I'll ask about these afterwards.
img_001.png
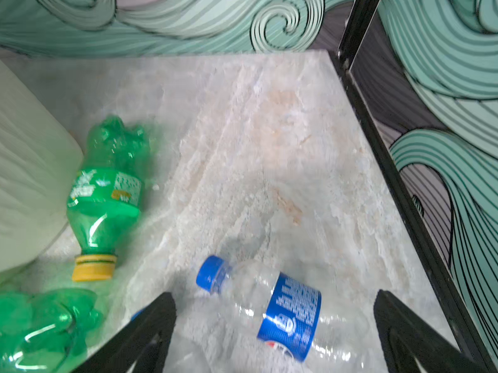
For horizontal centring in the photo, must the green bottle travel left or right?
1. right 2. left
1
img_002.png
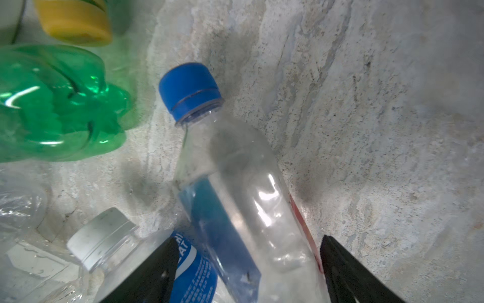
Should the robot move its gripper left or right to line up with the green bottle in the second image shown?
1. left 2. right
1
